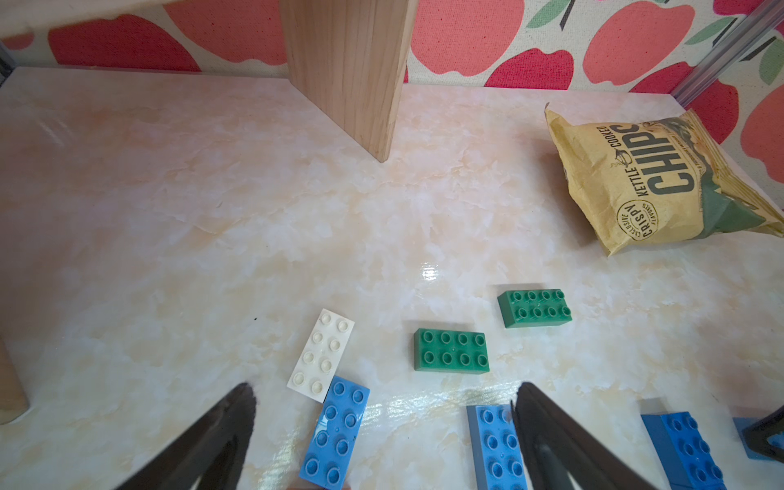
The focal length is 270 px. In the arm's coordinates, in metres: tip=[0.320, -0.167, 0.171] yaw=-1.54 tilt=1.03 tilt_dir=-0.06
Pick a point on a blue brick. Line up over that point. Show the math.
Blue brick: pixel (335, 432)
Going straight down, the gripper lands at: (361, 409)
Gap right in the image ≈ -0.018 m
Gap up in the image ≈ -0.013 m
Image right, in the arm's axes = (cos(yaw), sin(yaw)) = (cos(-1.54), sin(-1.54)) = (0.031, -1.000)
Image up, in the arm's axes = (-sin(yaw), cos(yaw)) = (1.000, 0.031)
Move = gap right × image right + gap up × image up = -0.018 × (0.031, -1.000) + (-0.013) × (1.000, 0.031) = (-0.014, 0.018) m
Target = tip + move = (0.320, -0.167) + (-0.014, 0.018) = (0.306, -0.149) m
Distance to move = √((-0.014)² + 0.018²) = 0.023 m
Lined up already (within 0.02 m)? 0.023 ≥ 0.02, so no
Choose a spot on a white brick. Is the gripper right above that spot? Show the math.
White brick: pixel (321, 355)
Going straight down, the gripper lands at: (361, 409)
Gap right in the image ≈ -0.035 m
Gap up in the image ≈ 0.037 m
Image right, in the arm's axes = (cos(yaw), sin(yaw)) = (cos(-1.54), sin(-1.54)) = (0.031, -1.000)
Image up, in the arm's axes = (-sin(yaw), cos(yaw)) = (1.000, 0.031)
Move = gap right × image right + gap up × image up = -0.035 × (0.031, -1.000) + 0.037 × (1.000, 0.031) = (0.036, 0.036) m
Target = tip + move = (0.320, -0.167) + (0.036, 0.036) = (0.356, -0.131) m
Distance to move = √(0.036² + 0.036²) = 0.051 m
Lined up (within 0.02 m)? 0.051 ≥ 0.02, so no
